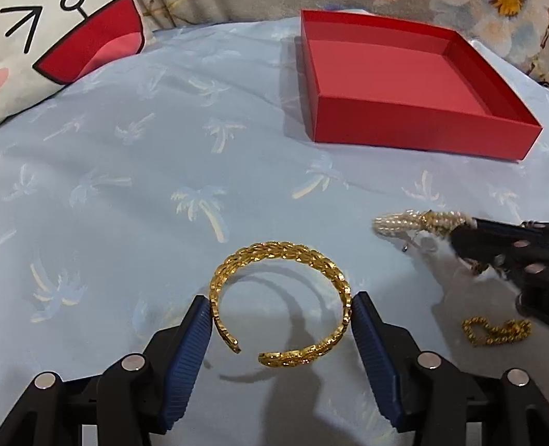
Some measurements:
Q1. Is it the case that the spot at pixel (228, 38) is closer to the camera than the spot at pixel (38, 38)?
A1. no

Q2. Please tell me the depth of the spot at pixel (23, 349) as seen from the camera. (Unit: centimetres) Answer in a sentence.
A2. I'd estimate 13 centimeters.

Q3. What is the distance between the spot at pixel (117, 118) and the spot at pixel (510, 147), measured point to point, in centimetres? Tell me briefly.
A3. Close to 40 centimeters.

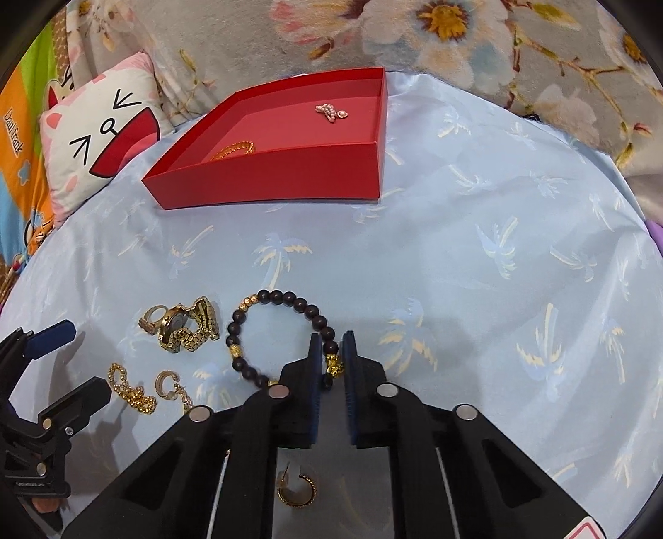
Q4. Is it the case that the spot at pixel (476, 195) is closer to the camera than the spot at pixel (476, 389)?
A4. no

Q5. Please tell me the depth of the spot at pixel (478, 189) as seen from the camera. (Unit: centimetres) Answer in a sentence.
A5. I'd estimate 19 centimeters.

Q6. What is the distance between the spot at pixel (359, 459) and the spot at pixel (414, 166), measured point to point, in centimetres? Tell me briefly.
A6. Close to 23 centimeters.

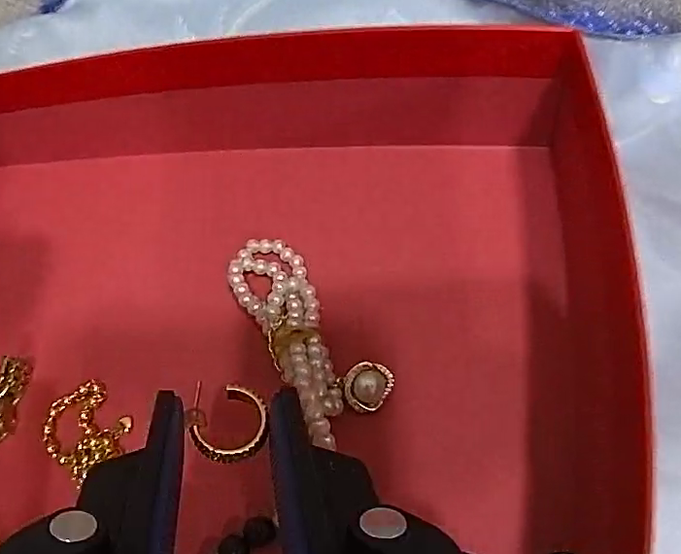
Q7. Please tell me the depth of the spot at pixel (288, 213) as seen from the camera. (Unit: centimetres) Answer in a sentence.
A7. I'd estimate 18 centimeters.

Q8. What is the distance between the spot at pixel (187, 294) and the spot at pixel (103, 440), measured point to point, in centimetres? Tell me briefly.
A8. Close to 5 centimeters.

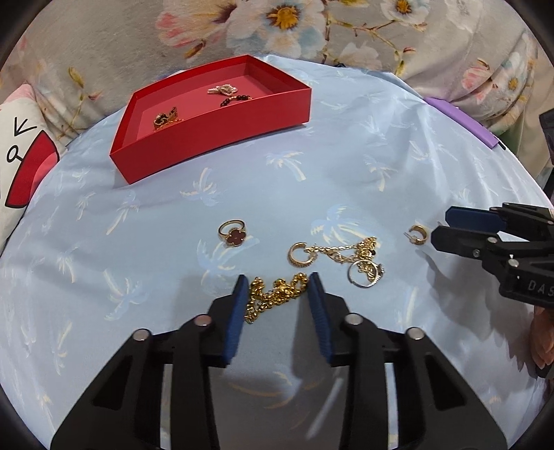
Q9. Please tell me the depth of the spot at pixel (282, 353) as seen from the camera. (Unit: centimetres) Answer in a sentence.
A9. I'd estimate 10 centimeters.

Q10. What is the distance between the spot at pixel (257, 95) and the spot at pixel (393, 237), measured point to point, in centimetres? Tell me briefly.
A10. Close to 30 centimeters.

